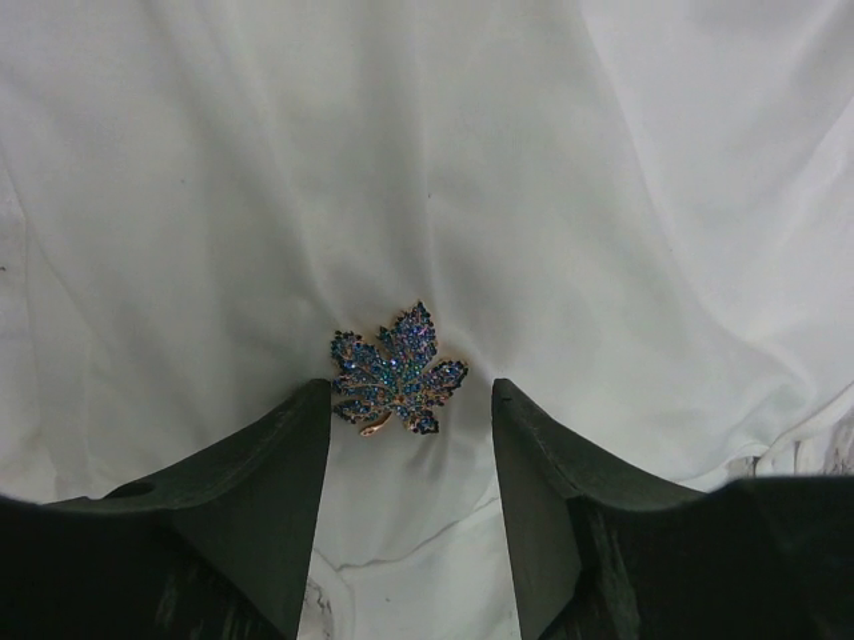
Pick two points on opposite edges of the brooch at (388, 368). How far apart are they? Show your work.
Real size ≈ 3.9 cm
Opposite edges: (339, 370), (467, 366)
Size in pixels = √((467 − 339)² + (370 − 366)²) = 128 px
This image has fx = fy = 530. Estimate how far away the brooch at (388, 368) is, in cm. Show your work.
Depth = focal length × real size ÷ size in pixels = 530 × 3.9 ÷ 128 = 16.1 cm
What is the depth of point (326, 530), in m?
0.17
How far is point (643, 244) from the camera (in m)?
0.17
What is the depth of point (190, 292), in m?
0.13
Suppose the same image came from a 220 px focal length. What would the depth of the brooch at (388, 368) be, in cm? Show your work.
Depth = focal length × real size ÷ size in pixels = 220 × 3.9 ÷ 128 = 6.7 cm
